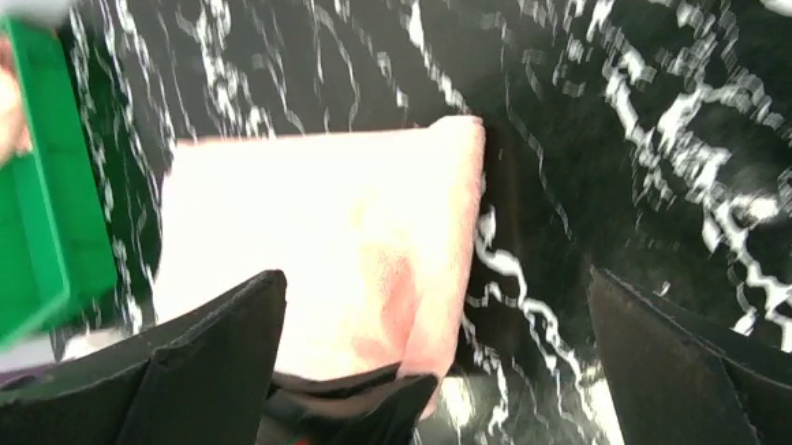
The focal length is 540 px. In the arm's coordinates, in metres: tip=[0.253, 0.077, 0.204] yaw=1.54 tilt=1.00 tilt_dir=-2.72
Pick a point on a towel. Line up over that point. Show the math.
Towel: pixel (365, 216)
Going straight down, the gripper lands at: (630, 242)
Offset right in the image ≈ -0.188 m
Offset up in the image ≈ 0.015 m
Image right, in the arm's axes = (cos(yaw), sin(yaw)) = (cos(1.54), sin(1.54)) = (0.031, 1.000)
Image up, in the arm's axes = (-sin(yaw), cos(yaw)) = (-1.000, 0.031)
Move = offset right × image right + offset up × image up = -0.188 × (0.031, 1.000) + 0.015 × (-1.000, 0.031) = (-0.021, -0.188) m
Goal = tip + move = (0.253, 0.077) + (-0.021, -0.188) = (0.232, -0.111) m
Distance to move = √((-0.021)² + (-0.188)²) = 0.189 m
Lined up to begin with (within 0.02 m)? 0.189 ≥ 0.02, so no
